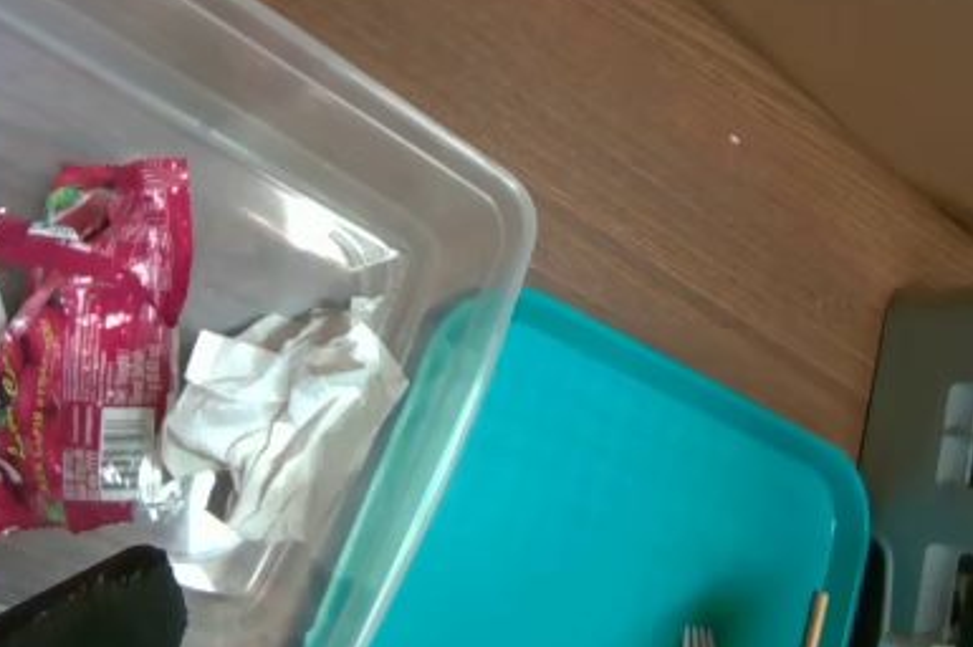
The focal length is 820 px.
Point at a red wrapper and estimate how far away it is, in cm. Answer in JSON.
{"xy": [79, 385], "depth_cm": 28.6}
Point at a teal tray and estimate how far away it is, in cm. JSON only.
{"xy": [653, 511], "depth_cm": 43.0}
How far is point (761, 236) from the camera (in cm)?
49.8
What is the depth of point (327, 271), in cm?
36.0
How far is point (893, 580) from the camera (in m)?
0.471
